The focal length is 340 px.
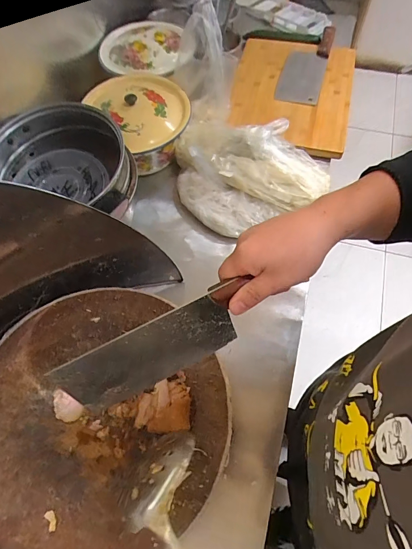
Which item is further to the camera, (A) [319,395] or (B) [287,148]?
(B) [287,148]

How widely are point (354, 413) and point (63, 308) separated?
1.403 ft

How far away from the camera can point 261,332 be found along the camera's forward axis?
1.888 feet

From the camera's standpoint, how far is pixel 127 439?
1.555 ft

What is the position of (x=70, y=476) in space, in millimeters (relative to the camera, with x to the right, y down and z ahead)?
(-181, 269, 452)

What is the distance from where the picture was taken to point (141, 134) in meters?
0.647

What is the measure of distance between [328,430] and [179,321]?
188mm

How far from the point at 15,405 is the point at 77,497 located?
15.5 cm

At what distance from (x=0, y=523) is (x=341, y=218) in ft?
1.706

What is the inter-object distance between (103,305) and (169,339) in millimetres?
213

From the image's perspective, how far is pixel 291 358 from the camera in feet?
1.859

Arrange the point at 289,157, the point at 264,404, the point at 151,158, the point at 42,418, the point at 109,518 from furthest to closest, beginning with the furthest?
the point at 151,158, the point at 289,157, the point at 264,404, the point at 42,418, the point at 109,518

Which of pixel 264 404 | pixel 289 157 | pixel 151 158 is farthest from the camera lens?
pixel 151 158

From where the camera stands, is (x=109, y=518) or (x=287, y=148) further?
(x=287, y=148)

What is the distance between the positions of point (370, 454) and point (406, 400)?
0.057m

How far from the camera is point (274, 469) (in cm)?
49.9

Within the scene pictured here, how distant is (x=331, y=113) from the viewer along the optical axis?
0.753 m

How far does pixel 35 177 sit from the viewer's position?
22.88 inches

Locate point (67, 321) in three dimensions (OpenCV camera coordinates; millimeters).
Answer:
(-216, 73, 529)

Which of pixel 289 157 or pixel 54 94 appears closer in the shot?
pixel 289 157

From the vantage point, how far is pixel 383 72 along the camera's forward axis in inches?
81.21

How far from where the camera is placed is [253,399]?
0.547 metres

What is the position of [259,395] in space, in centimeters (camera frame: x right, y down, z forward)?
(8.6, 19.7, 55.0)
